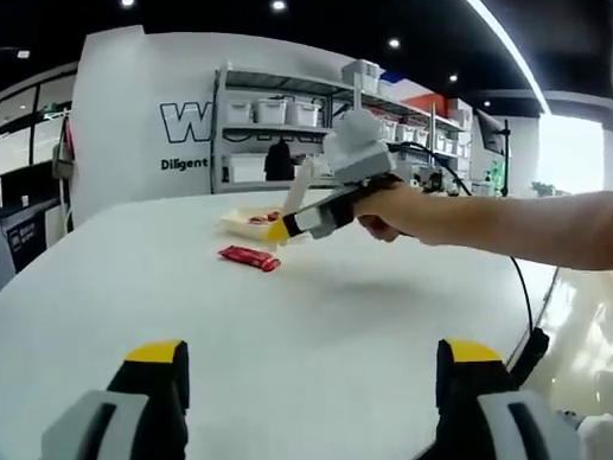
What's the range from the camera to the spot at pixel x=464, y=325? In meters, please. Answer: 0.225 meters
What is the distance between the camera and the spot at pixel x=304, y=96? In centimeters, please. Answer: 277.4 centimeters
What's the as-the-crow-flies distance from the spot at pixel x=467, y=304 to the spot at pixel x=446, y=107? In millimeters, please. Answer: 4853 millimeters
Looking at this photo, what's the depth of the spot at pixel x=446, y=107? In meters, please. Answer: 3.739 meters
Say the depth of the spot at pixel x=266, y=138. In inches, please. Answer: 109.8 inches
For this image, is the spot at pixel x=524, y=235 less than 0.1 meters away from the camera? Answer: no
